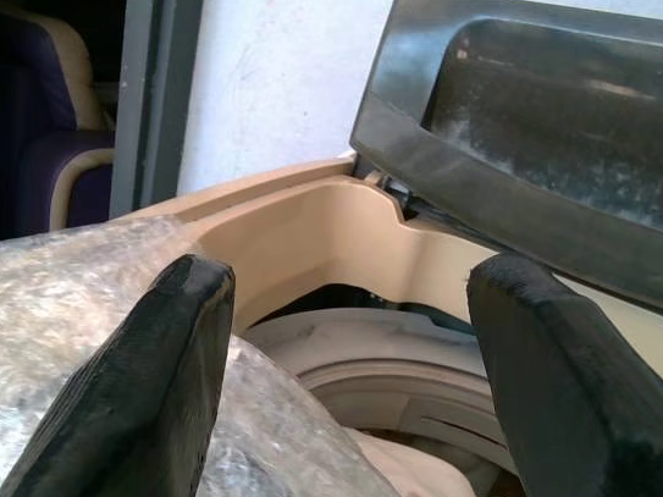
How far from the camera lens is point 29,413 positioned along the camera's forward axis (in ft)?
0.407

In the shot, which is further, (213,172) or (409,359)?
(213,172)

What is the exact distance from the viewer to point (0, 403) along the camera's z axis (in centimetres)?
12.6

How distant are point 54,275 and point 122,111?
0.589 m

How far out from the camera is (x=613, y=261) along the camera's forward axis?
35.4 centimetres

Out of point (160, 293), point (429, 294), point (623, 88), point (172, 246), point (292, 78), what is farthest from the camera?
point (292, 78)

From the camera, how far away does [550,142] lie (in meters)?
0.371

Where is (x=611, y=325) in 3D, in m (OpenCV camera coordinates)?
(0.041, 0.011, 0.073)

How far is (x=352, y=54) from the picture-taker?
1.916ft

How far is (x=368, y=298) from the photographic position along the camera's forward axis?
0.455 m

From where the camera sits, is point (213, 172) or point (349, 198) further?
point (213, 172)

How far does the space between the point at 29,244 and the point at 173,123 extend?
0.552 metres

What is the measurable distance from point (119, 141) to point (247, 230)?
485mm

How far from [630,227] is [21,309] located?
1.203 ft

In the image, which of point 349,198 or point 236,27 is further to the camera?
point 236,27

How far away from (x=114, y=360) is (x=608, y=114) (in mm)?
378

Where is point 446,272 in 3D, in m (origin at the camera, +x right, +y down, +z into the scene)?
(0.097, 0.021, 0.422)

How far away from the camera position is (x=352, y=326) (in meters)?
0.446

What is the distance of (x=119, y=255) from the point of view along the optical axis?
19.3 cm

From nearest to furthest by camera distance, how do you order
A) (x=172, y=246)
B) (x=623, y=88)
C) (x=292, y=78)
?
(x=172, y=246), (x=623, y=88), (x=292, y=78)

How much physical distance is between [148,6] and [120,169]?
0.228 m

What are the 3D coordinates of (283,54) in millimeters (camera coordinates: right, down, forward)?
(-61, -248, 623)

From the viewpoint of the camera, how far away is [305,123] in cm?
63.2
